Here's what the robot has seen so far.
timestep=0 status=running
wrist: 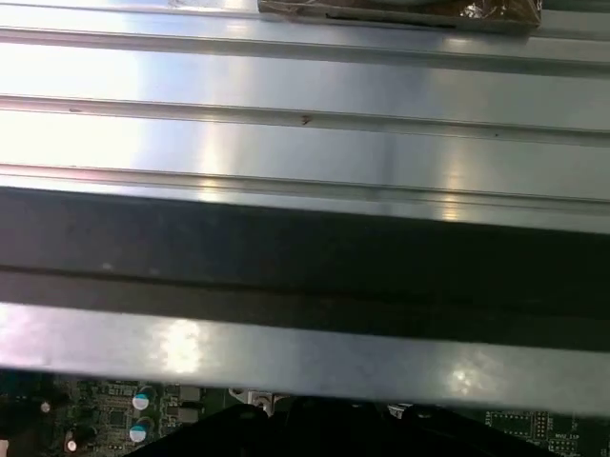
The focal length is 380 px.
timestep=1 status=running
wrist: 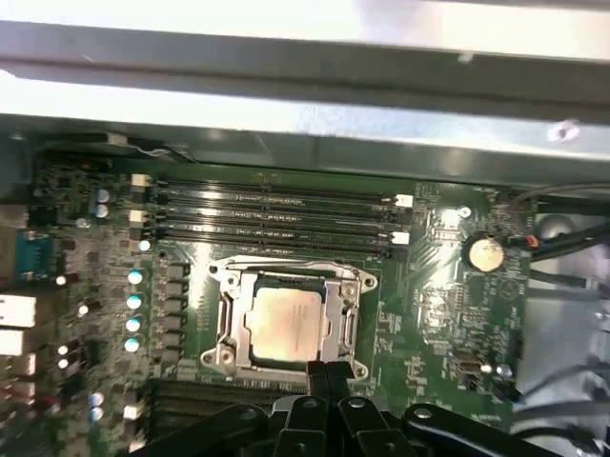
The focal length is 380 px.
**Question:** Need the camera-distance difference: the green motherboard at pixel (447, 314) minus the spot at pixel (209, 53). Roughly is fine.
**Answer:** 6 in, approximately.

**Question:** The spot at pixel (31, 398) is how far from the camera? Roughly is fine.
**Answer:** 9 in.

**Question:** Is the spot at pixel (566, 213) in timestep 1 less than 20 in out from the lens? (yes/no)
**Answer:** yes

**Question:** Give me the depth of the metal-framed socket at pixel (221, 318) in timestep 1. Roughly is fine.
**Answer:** Around 9 in.

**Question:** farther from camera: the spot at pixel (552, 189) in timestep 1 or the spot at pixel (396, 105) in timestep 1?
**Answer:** the spot at pixel (552, 189) in timestep 1

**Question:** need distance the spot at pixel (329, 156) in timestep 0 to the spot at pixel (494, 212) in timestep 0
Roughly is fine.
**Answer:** I get 4 in.

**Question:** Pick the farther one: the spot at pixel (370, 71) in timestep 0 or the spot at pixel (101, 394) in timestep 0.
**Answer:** I'd go with the spot at pixel (370, 71) in timestep 0.

